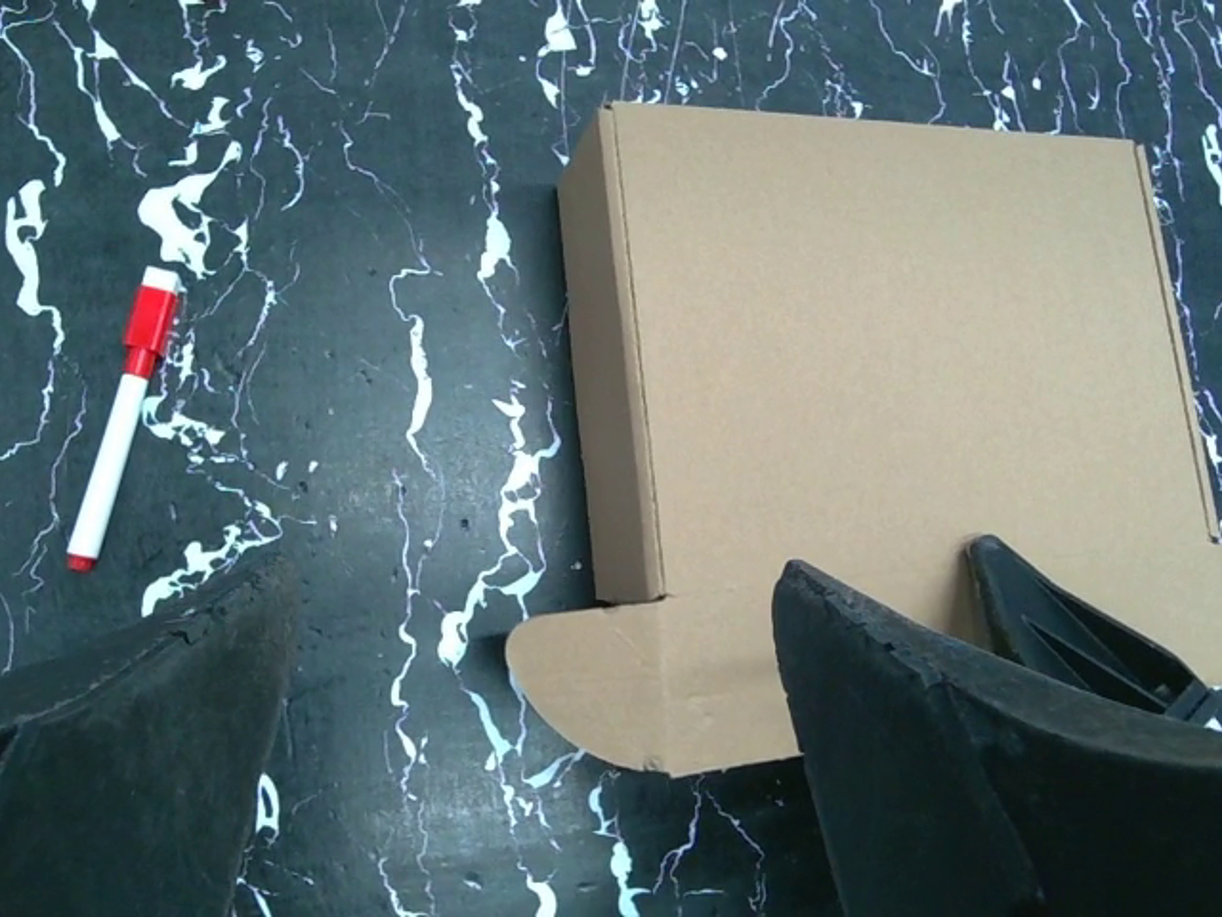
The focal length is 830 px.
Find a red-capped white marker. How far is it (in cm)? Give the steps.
Pixel: (159, 287)
Opposite edges: (75, 570), (165, 270)
Size in the image = √((165 - 75)² + (570 - 270)²) = 313 px
Real size ≈ 11.2 cm
Distance = focal length · real size / size in the image = 830 · 11.2 / 313 = 29.7 cm
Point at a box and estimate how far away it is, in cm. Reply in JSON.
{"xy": [884, 381], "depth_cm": 31.3}
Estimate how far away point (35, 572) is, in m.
0.29
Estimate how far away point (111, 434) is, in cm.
29.3
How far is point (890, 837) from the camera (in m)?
0.10
